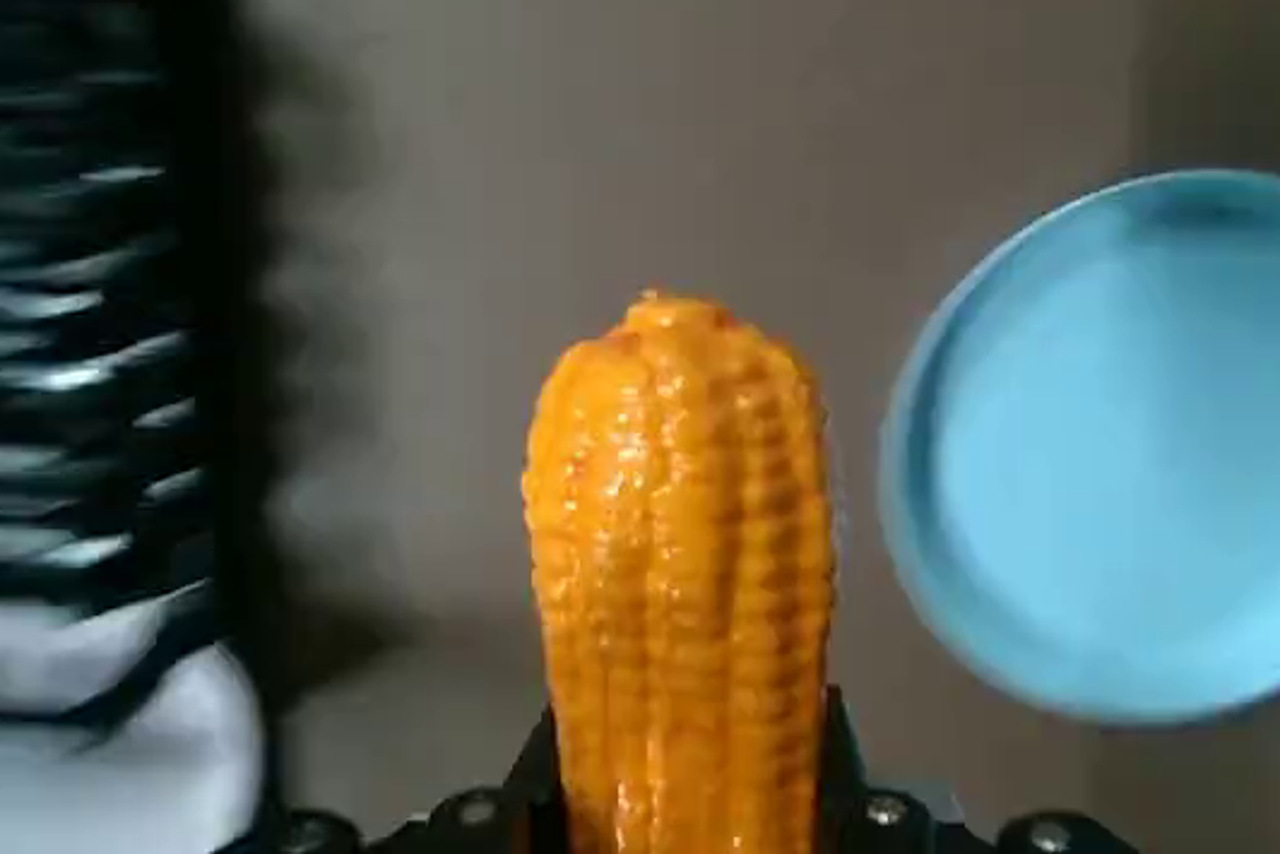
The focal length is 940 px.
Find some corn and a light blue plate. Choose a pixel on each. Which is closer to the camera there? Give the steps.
Corn: at (674, 479), depth ≈ 10.4 cm
Light blue plate: at (1177, 429), depth ≈ 30.7 cm
Depths: 10.4 < 30.7
Closer: corn
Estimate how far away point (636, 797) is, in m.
0.112
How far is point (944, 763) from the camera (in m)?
0.342
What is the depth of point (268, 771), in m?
0.343
